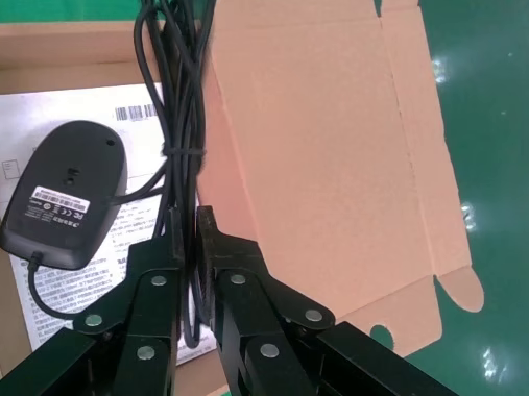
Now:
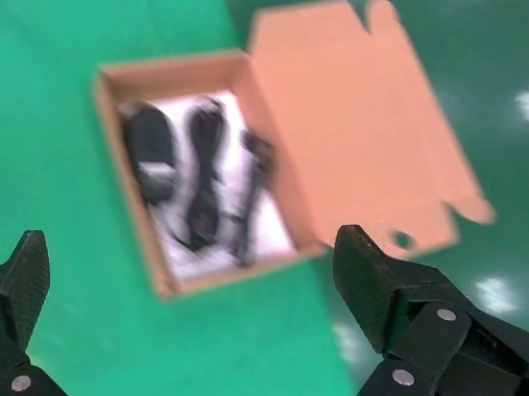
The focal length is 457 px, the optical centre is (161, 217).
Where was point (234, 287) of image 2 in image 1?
out of view
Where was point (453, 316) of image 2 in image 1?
on the gripper
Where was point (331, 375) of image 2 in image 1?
out of view
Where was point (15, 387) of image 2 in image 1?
on the gripper
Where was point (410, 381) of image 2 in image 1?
on the gripper
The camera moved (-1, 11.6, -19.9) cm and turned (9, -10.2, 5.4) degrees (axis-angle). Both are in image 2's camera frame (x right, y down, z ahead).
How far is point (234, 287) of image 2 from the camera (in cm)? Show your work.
In image 1: out of view, so can't triangulate
Depth by eye ≈ 48.8 cm
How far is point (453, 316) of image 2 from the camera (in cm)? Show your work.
In image 1: it moves with the camera, so can't triangulate
Depth by eye ≈ 9.8 cm
